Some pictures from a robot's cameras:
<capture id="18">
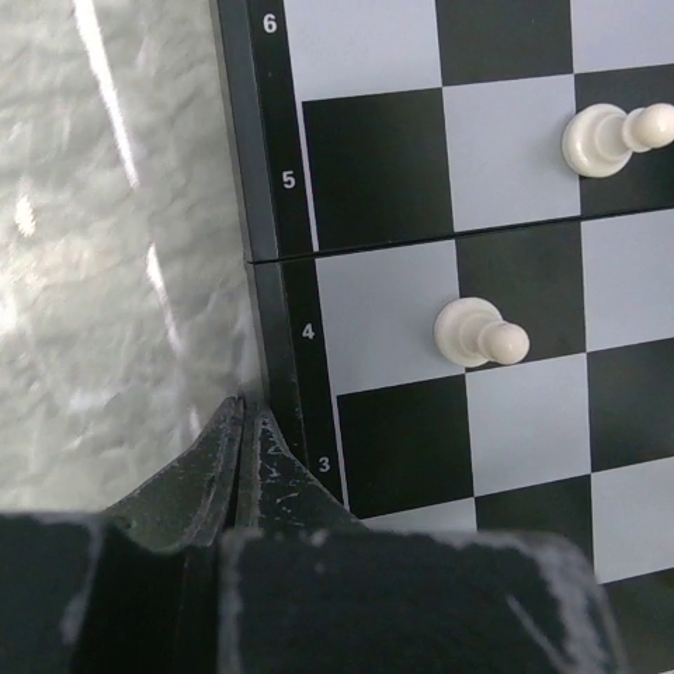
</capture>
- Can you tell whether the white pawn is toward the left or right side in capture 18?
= right
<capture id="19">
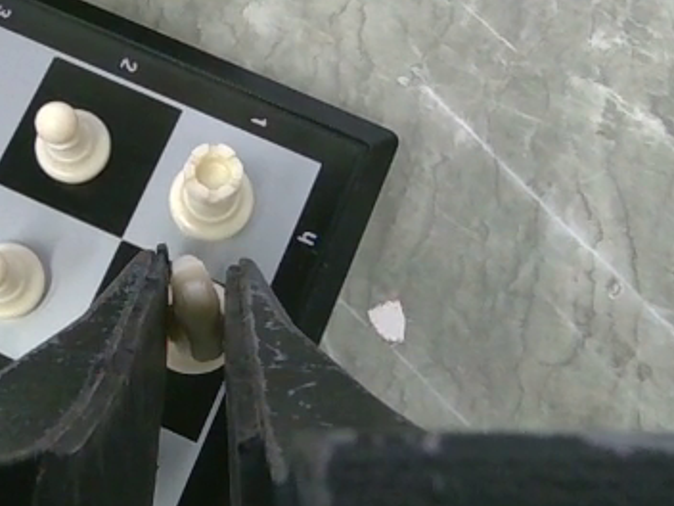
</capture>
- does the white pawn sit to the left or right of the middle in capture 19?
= left
